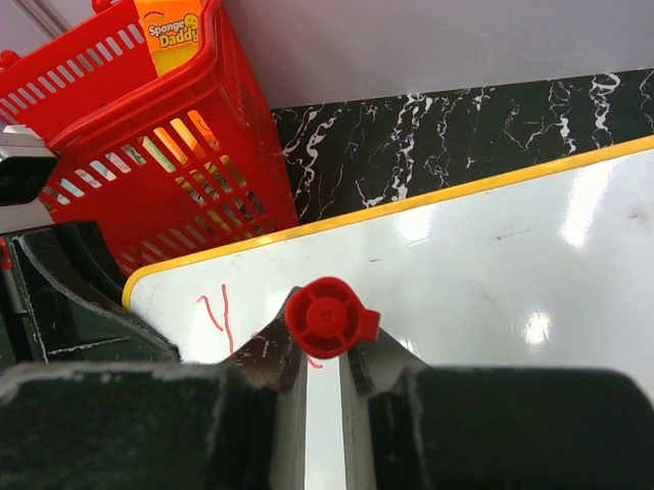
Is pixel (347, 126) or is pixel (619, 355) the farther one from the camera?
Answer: Pixel (347, 126).
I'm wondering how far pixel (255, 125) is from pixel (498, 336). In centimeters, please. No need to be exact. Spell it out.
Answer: Thirty-three centimetres.
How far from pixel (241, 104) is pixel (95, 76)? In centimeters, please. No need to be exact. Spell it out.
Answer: Thirty centimetres.
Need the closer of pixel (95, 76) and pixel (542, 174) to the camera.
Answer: Pixel (542, 174).
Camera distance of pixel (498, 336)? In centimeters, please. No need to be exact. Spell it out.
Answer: Nineteen centimetres.
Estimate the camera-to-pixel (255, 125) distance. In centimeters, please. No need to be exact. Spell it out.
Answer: Forty-two centimetres.
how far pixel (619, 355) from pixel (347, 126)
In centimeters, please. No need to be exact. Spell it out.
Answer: Forty-six centimetres.
